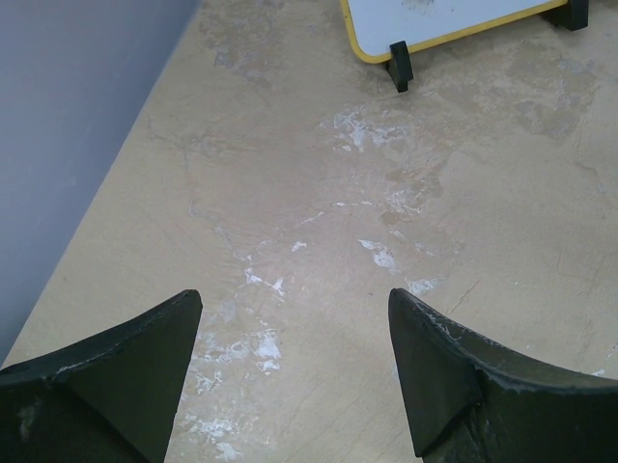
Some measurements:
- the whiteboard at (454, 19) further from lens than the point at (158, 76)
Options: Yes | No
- No
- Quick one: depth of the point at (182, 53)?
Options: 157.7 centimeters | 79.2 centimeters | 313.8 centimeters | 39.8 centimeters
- 39.8 centimeters
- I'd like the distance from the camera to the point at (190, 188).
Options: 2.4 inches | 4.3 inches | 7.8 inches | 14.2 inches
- 14.2 inches
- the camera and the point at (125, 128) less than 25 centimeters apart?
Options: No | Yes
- No
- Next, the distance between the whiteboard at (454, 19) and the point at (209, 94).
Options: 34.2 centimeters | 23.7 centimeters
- 23.7 centimeters
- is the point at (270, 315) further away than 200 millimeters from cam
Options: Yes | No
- Yes
